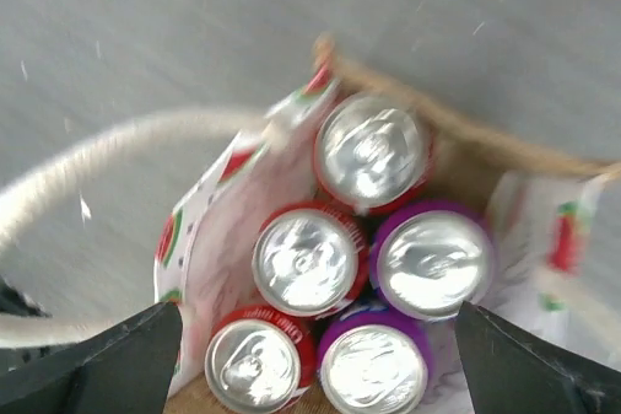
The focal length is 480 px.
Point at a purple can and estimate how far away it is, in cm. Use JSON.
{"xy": [374, 350], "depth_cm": 25.2}
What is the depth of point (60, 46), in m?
0.380
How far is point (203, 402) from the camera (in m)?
0.260
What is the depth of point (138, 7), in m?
0.364
